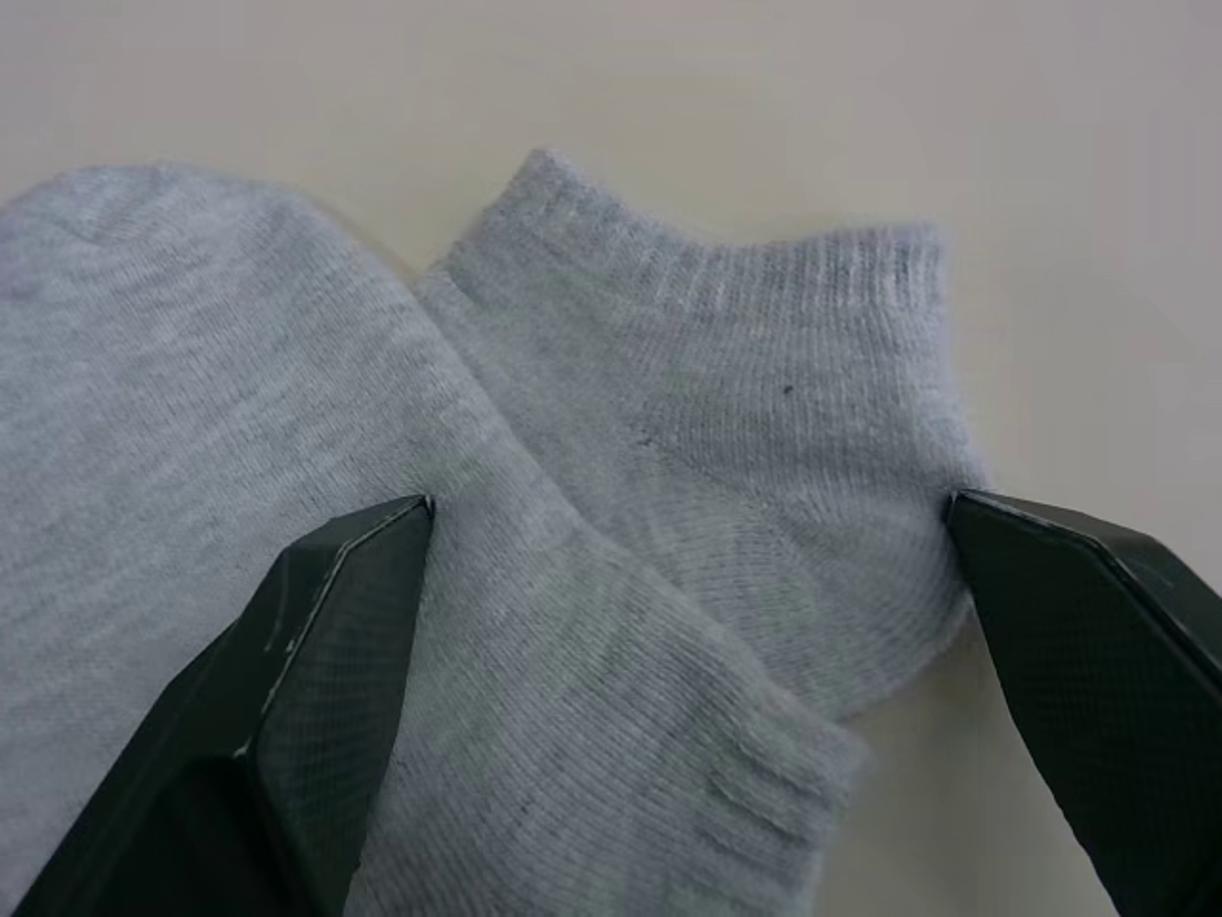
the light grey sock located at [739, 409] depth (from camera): 3.9 inches.
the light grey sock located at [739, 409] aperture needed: 2.2 inches.
